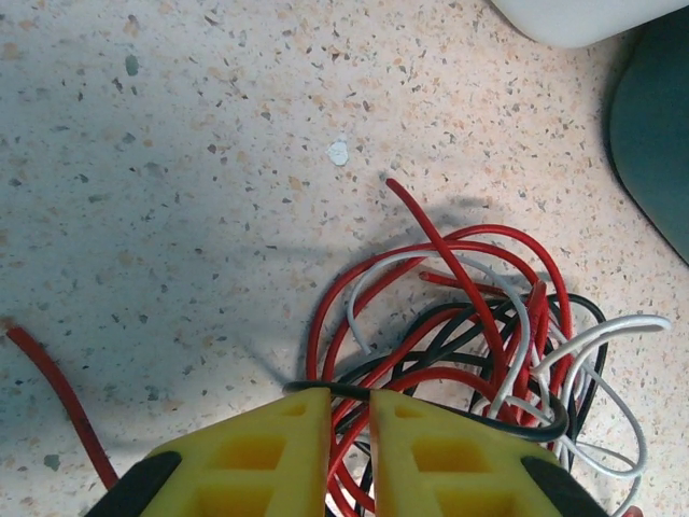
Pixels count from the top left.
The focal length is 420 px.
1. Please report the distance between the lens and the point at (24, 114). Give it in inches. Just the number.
4.0
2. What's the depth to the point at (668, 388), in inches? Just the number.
8.2
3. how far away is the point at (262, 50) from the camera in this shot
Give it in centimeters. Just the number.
12.7
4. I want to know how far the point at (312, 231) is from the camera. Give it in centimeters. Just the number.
13.3
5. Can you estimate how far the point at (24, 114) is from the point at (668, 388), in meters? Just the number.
0.284
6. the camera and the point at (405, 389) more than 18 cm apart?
no
